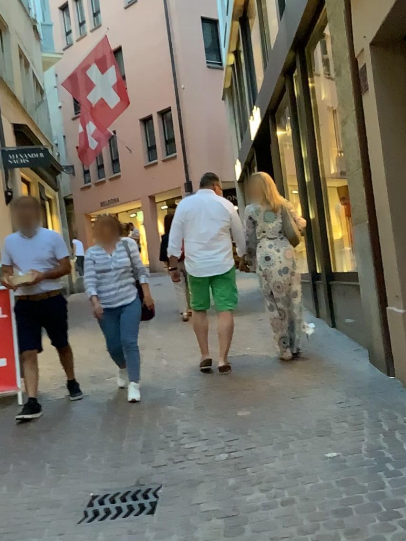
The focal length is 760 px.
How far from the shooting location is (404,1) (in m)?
4.05

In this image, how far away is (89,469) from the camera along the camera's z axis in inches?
172

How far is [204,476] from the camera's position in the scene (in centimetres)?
397

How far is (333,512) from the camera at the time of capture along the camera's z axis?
3.20 m

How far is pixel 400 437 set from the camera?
13.2 feet

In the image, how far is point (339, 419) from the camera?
15.0ft
